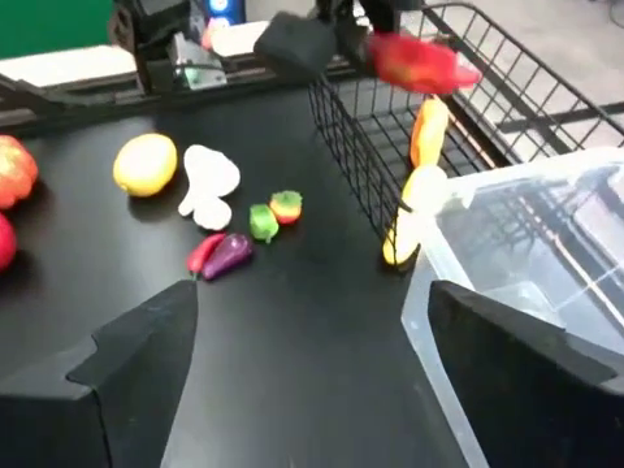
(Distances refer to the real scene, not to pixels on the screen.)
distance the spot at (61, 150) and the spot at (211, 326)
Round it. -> approx 31cm
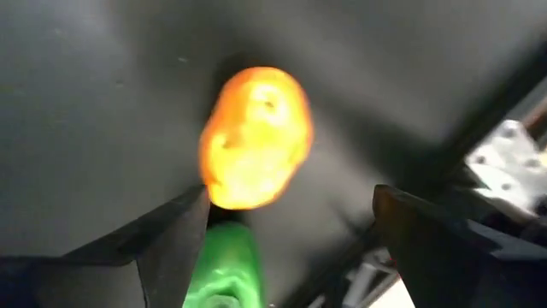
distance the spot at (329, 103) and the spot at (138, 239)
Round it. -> approx 18cm
